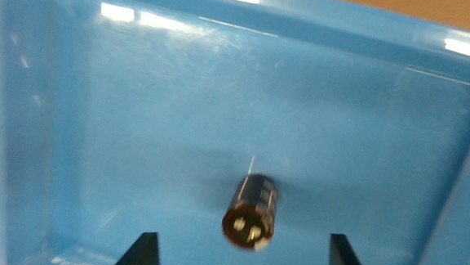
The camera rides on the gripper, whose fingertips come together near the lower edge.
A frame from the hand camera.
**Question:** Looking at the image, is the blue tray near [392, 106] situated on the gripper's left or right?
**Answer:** For the blue tray near [392, 106], it's right.

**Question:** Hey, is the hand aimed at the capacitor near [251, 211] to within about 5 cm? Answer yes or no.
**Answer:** yes

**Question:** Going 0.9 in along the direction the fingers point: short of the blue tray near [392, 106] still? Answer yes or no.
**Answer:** yes

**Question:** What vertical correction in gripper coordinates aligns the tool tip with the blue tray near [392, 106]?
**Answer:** Shift 7.6 cm up.

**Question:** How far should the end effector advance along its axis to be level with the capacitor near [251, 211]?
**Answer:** Roughly 1.3 cm.

